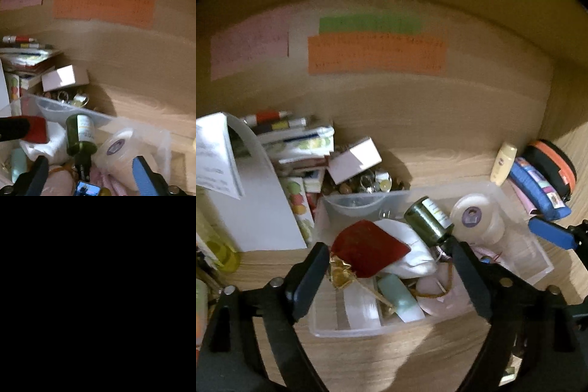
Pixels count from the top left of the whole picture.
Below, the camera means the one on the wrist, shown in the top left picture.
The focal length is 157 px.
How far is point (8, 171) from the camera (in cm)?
17.7
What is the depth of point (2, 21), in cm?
31.1
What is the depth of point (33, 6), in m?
0.274
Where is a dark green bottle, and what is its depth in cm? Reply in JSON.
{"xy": [81, 135], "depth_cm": 19.7}
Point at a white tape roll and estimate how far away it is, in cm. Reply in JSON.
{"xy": [118, 146], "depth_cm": 18.6}
